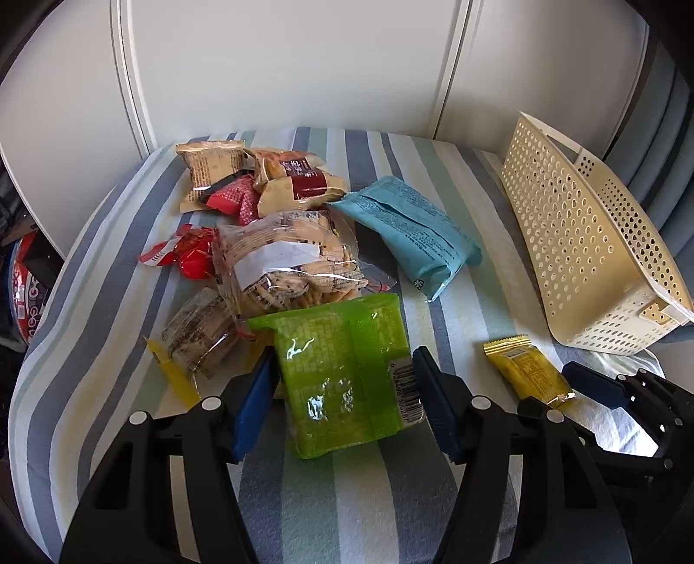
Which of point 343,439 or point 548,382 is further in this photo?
point 548,382

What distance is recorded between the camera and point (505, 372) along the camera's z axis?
145 millimetres

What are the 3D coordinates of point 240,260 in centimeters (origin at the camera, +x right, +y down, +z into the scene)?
(-4.9, -1.2, 12.3)

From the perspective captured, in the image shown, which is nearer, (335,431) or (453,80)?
(335,431)

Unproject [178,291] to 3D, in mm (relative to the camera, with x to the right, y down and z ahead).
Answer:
(-118, 4, 168)

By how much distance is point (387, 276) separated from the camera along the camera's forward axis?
0.632ft

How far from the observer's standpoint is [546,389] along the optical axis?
12.3 centimetres

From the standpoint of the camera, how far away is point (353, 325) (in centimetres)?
10.9

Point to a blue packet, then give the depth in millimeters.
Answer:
[410,230], 178 millimeters

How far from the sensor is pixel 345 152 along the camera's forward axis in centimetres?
28.5

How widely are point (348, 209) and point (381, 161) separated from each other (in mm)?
138

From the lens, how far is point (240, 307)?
0.399ft

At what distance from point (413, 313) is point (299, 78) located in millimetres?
307

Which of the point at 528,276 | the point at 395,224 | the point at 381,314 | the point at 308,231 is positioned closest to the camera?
the point at 381,314

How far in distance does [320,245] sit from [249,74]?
0.915 ft

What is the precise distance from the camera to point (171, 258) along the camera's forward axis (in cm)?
15.5

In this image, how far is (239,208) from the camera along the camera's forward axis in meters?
0.20

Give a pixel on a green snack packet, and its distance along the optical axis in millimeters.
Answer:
(347, 373), 102 millimeters

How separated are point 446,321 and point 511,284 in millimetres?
84
